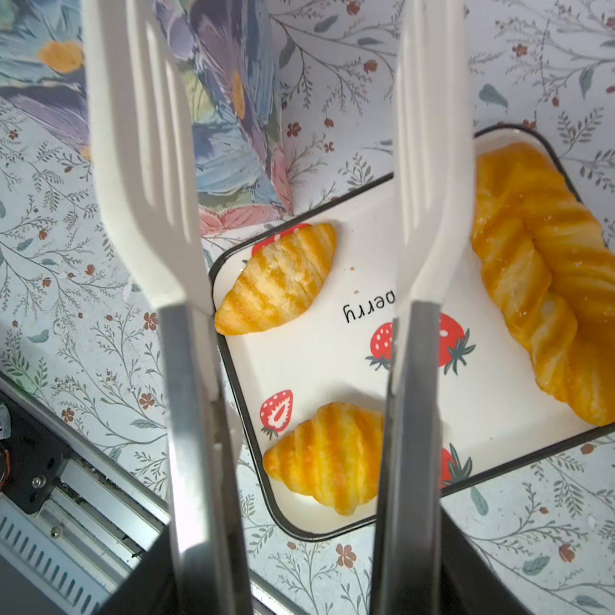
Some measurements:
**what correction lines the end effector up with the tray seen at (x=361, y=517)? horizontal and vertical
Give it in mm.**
About 44mm to the right and 203mm down.

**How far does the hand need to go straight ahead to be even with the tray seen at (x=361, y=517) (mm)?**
Approx. 123mm.

